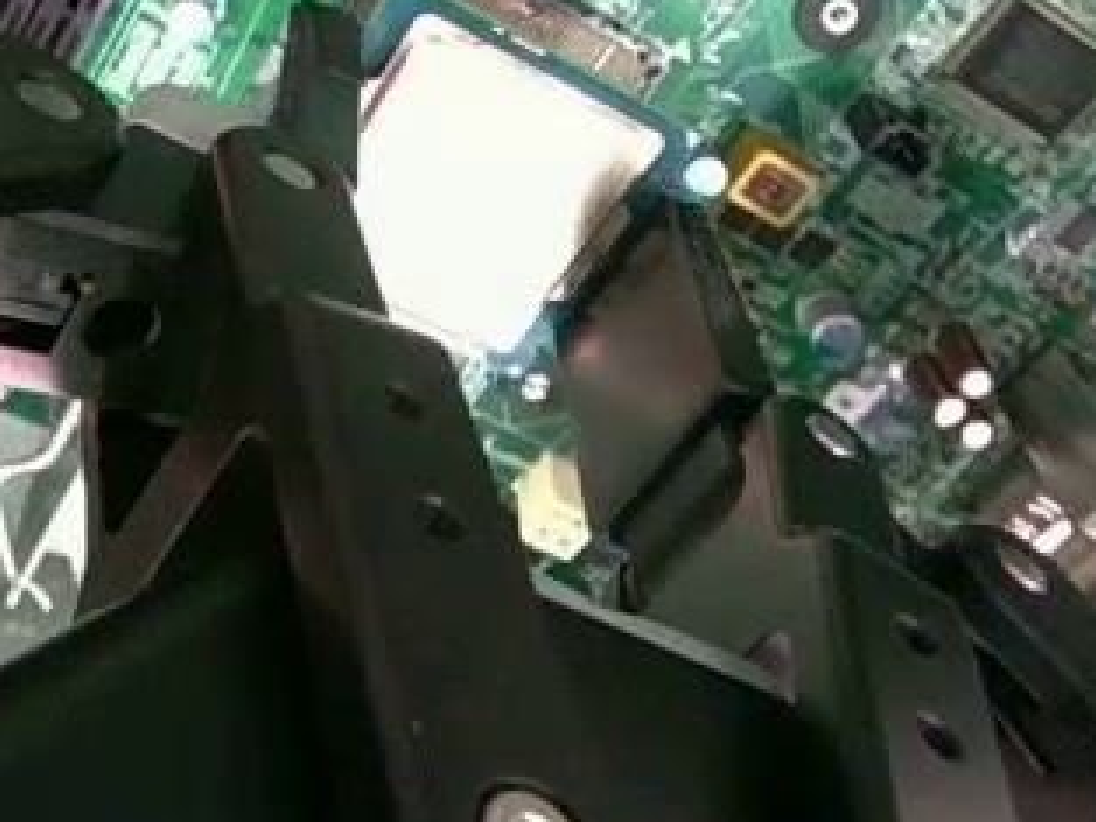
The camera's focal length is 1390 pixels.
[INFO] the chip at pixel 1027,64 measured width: 1.5 cm
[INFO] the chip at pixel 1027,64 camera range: 19.3 cm
